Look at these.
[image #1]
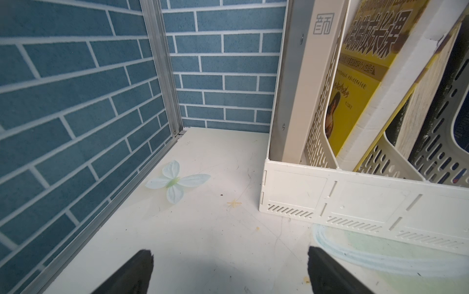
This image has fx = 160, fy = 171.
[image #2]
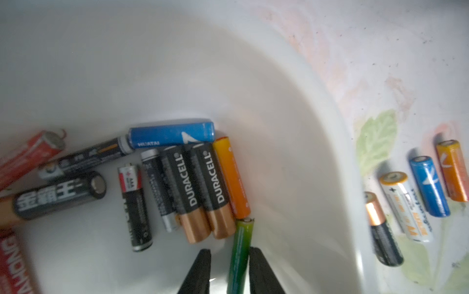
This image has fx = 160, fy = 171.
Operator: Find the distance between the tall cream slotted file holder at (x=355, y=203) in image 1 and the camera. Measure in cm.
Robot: 20.0 centimeters
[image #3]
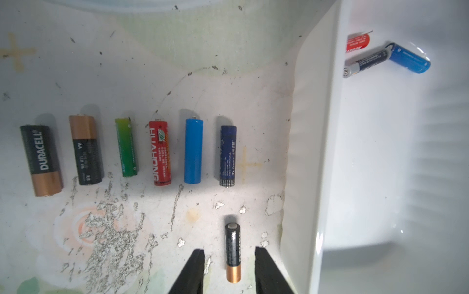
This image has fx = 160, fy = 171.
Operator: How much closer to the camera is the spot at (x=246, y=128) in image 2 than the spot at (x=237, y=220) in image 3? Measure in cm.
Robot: 5.8 centimeters
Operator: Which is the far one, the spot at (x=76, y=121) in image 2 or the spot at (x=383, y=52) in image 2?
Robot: The spot at (x=383, y=52) in image 2
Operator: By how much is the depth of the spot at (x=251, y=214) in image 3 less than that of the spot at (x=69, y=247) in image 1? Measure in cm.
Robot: 7.0 centimeters
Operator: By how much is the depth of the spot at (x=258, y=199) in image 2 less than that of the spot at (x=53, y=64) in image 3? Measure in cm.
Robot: 2.2 centimeters
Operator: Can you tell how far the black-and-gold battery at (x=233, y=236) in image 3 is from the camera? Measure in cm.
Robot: 14.2 centimeters
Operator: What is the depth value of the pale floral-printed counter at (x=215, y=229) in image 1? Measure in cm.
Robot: 23.3 centimeters
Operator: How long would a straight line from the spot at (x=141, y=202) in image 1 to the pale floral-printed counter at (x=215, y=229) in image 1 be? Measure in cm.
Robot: 13.9 centimeters
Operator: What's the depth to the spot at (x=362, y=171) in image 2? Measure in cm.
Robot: 11.1 centimeters
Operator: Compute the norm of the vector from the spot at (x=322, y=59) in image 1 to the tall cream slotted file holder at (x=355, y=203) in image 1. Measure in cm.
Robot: 16.1 centimeters
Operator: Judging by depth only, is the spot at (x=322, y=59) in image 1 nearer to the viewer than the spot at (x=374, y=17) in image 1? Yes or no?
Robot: Yes
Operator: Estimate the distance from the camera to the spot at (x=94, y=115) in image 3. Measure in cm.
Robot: 12.8 centimeters
